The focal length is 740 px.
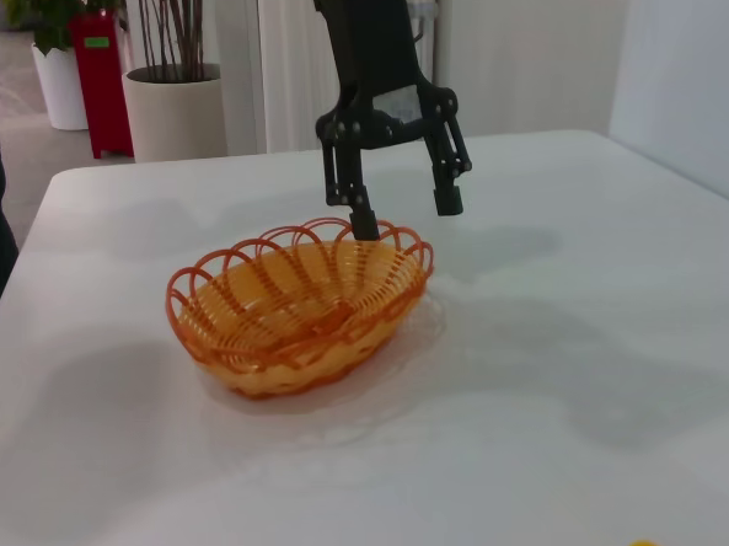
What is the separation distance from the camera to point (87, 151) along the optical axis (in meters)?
3.214

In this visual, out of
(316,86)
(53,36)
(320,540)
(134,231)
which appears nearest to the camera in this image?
(320,540)

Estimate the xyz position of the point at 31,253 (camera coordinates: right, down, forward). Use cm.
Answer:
(-25.8, -1.5, 58.1)

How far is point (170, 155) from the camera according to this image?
8.053 ft

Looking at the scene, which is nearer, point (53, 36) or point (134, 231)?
point (134, 231)

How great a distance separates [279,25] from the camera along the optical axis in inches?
65.01

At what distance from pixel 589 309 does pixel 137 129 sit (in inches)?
87.08

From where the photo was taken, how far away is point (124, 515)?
12.82 inches

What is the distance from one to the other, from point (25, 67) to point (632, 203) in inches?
179.13

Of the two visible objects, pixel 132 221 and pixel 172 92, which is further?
pixel 172 92

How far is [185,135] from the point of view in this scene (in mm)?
2422

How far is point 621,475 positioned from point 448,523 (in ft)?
0.288

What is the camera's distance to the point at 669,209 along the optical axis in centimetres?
64.7

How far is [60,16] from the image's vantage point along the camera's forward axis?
2742mm

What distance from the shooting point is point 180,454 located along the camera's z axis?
0.362 m

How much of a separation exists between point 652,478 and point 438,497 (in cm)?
9.9

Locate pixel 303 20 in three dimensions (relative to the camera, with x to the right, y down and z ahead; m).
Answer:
(-0.135, -0.554, 1.643)

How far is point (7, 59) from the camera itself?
4523 mm

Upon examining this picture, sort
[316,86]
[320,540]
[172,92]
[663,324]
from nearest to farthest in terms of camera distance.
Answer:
[320,540], [663,324], [316,86], [172,92]

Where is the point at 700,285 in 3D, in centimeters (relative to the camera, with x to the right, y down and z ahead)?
(23.0, 0.9, 51.6)

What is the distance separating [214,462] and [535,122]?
0.993 m

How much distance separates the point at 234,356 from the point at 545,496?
0.164 meters
